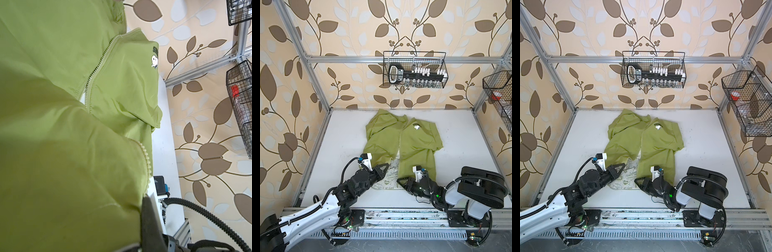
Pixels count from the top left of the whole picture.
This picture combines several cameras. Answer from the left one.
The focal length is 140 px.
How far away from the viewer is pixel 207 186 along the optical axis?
64.9 centimetres

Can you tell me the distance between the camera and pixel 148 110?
38.0 cm

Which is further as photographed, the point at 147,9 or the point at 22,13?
the point at 147,9

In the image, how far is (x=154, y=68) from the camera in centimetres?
34.6

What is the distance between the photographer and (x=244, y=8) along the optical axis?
353 mm

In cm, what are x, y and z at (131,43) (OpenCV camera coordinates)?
(1.2, -16.1, 29.5)

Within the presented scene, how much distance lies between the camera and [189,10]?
51.4 centimetres

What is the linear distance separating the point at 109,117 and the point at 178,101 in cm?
64.6

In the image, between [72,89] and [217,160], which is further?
[217,160]

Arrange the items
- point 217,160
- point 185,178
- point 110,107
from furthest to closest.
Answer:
point 185,178
point 217,160
point 110,107

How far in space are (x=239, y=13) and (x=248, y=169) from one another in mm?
571

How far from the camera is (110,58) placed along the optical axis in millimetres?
290

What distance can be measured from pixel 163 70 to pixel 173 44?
0.553 feet

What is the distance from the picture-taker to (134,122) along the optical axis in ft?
1.272

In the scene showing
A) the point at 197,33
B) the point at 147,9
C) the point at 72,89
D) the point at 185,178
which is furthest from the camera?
the point at 185,178

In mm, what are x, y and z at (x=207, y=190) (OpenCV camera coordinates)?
(399, 294, 648)

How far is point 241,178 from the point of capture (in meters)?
0.579

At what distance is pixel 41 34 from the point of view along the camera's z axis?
20.9 cm

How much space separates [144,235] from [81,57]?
262 mm

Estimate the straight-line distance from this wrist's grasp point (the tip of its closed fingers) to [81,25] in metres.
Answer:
0.263

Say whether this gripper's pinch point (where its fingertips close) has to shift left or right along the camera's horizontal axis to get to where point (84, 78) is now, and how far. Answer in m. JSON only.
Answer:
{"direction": "left", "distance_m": 0.086}

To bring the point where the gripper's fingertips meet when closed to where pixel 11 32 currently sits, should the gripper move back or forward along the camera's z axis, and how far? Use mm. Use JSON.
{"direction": "forward", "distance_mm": 90}

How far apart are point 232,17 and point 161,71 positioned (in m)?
0.445

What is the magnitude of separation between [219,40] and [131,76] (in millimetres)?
594

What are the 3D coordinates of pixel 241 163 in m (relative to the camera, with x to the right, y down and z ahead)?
(0.533, 0.162, 0.590)

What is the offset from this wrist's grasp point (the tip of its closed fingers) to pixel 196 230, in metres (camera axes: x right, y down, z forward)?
(0.327, 0.413, 0.543)

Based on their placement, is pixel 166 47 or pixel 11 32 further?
pixel 166 47
